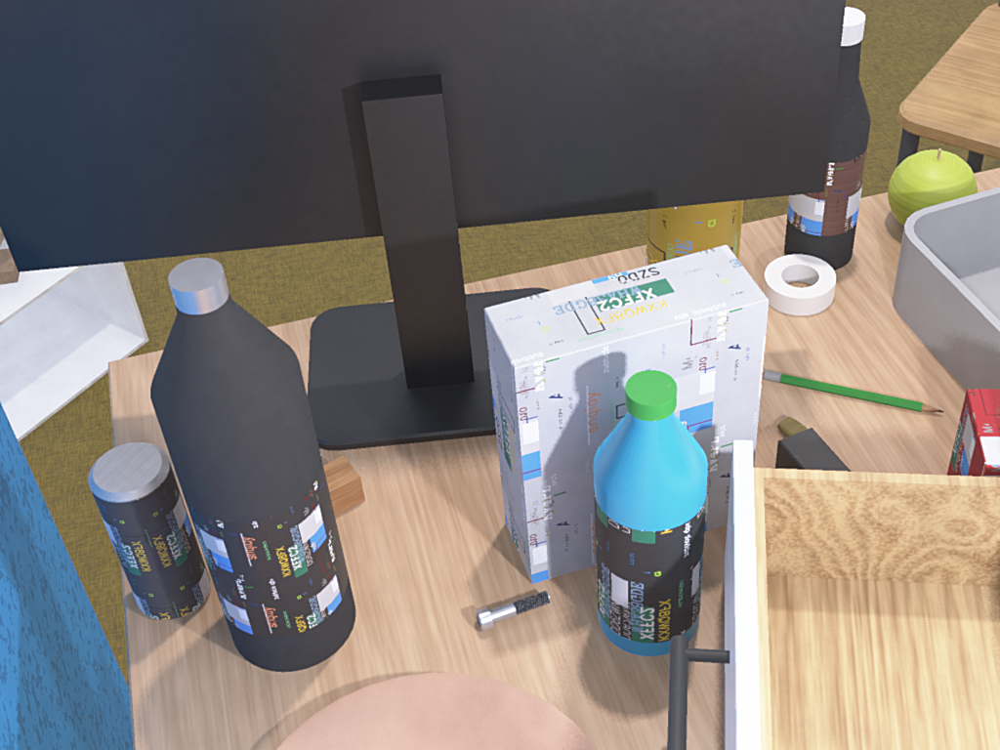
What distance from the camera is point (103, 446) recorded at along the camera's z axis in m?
2.30

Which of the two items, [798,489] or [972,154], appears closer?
[798,489]

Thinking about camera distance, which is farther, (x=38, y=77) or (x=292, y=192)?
(x=292, y=192)

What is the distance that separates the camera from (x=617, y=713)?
87.5 centimetres

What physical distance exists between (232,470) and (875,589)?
438 millimetres

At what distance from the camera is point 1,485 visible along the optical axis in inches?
43.79

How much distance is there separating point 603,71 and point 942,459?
387 mm

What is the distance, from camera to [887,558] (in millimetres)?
898

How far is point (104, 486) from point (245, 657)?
15.6 cm

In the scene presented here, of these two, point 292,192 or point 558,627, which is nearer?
point 558,627

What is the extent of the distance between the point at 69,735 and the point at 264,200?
0.50m

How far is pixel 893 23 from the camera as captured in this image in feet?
10.35

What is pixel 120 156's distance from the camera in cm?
96.0

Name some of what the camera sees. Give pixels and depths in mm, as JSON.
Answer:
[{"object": "bolt", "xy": [510, 610], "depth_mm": 926}, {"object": "bottle", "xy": [649, 521], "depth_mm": 811}]

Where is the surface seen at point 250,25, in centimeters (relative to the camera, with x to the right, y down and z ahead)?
(-16.6, -23.3, 89.9)

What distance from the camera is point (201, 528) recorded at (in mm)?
831

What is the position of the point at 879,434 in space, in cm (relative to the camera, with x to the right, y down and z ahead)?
(29.3, 4.6, 103.9)

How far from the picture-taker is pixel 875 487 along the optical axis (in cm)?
85.3
